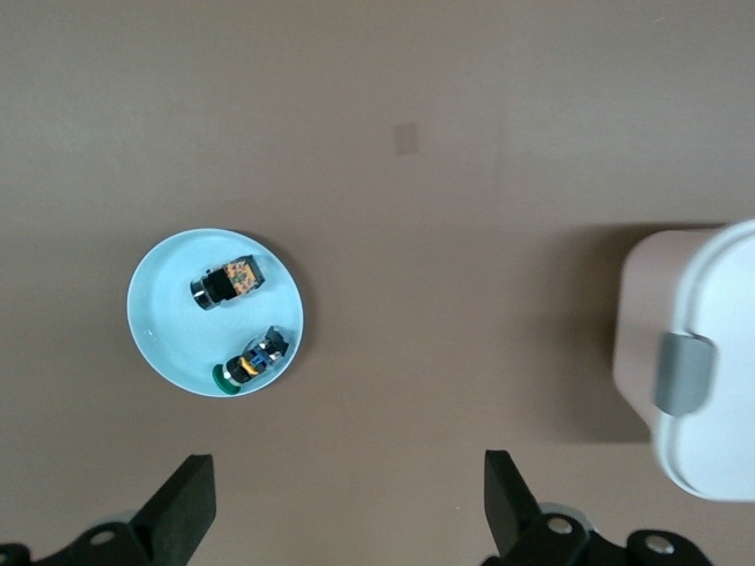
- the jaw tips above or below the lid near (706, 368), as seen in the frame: below
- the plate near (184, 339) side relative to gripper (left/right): left
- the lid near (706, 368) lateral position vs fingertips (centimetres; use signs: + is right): 26
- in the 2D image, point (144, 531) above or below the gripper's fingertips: below
